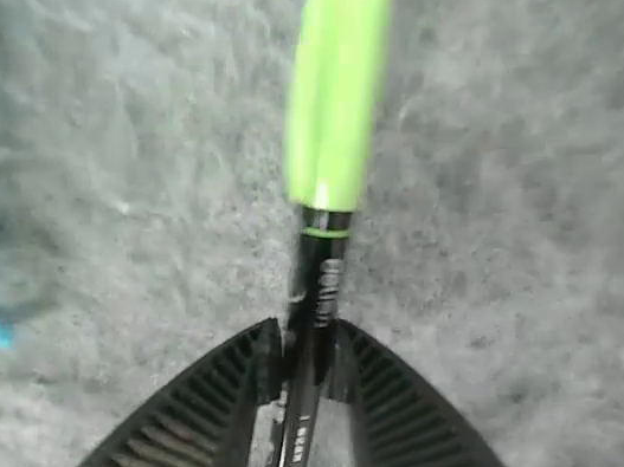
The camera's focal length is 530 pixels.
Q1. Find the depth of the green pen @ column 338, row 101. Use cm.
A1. 11.3

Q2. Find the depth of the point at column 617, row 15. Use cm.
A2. 12.2

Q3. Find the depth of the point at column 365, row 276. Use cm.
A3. 13.9

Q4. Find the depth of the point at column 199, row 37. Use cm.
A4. 12.6

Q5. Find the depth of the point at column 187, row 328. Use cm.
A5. 14.3

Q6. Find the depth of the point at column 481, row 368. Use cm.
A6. 14.3

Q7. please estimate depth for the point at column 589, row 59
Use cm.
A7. 12.5

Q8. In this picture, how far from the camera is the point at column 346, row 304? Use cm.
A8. 14.1

